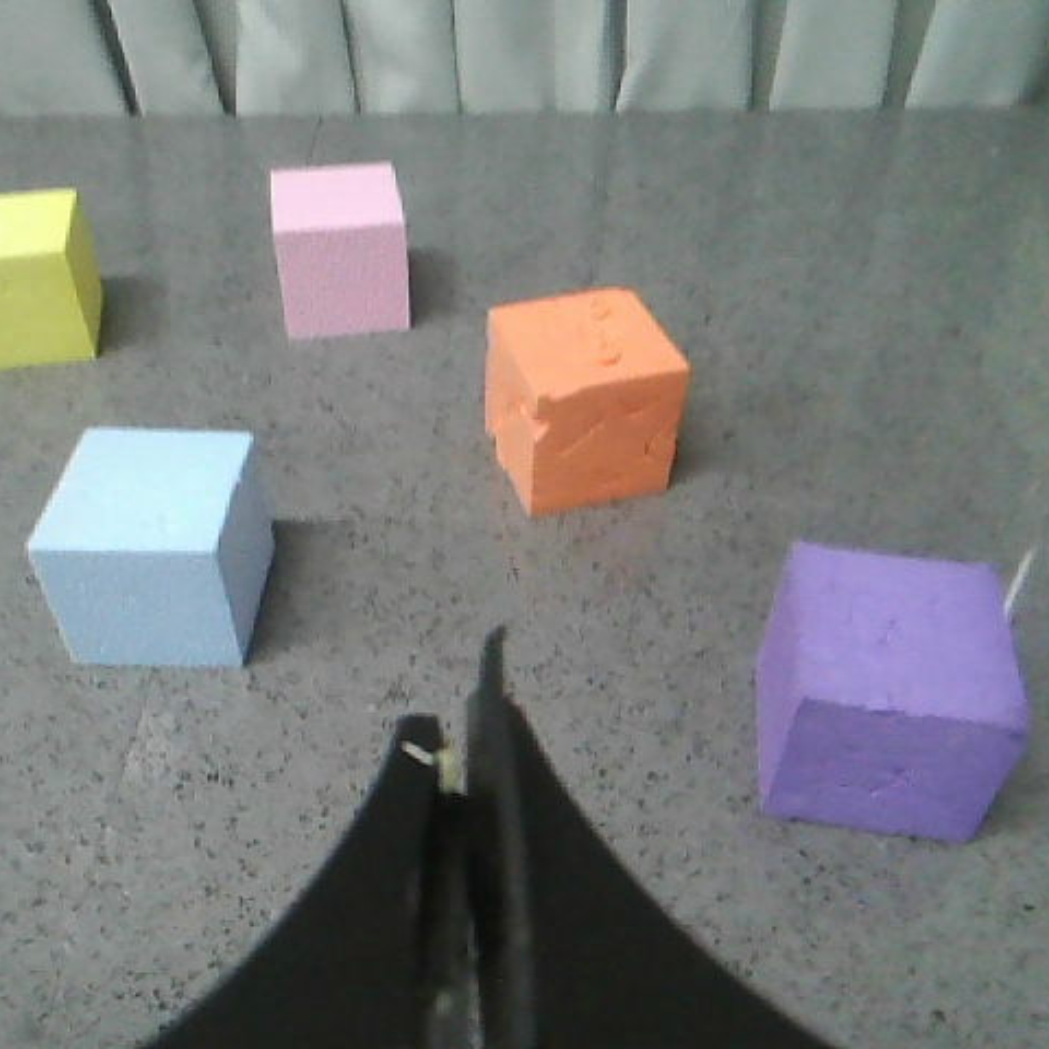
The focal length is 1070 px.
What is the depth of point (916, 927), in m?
0.297
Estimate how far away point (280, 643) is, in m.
0.378
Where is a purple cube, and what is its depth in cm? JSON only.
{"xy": [890, 687], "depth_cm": 28.6}
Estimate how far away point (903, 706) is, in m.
0.281
